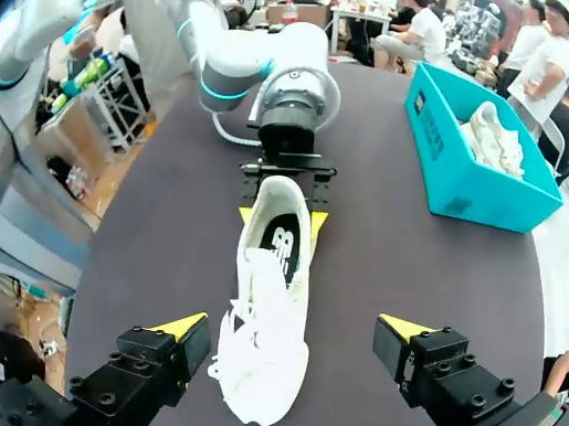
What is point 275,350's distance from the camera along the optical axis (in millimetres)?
197

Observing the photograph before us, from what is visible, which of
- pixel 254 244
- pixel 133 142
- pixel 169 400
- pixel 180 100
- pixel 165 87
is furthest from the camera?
pixel 133 142

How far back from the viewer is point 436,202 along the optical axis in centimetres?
33.6

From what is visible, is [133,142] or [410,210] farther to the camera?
[133,142]

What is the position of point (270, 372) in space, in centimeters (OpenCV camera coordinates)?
(-1.6, 15.7, 19.1)

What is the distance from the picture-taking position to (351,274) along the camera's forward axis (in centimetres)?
30.8

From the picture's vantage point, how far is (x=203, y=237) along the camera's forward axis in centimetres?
35.2

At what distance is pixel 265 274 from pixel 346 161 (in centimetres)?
29.1

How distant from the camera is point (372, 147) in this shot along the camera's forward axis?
43.5cm

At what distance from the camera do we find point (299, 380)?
20.8 cm

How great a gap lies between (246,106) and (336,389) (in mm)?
598

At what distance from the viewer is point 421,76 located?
1.296 ft

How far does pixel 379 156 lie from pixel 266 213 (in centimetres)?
27.1

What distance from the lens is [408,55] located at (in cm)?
156.2

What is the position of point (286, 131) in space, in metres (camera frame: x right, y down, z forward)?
(0.002, -0.094, 0.258)

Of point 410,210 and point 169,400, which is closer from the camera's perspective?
point 169,400

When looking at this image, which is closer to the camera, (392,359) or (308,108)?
(392,359)

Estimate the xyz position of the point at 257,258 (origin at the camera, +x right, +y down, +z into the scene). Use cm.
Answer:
(-2.5, 4.2, 21.0)

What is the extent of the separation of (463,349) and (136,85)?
2462 millimetres

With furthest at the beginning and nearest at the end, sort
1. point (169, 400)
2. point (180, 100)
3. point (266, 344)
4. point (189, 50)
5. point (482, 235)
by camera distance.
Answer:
point (180, 100)
point (189, 50)
point (482, 235)
point (266, 344)
point (169, 400)

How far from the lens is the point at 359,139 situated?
44.9cm

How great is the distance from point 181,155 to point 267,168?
0.826 ft

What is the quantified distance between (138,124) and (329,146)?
2137 mm
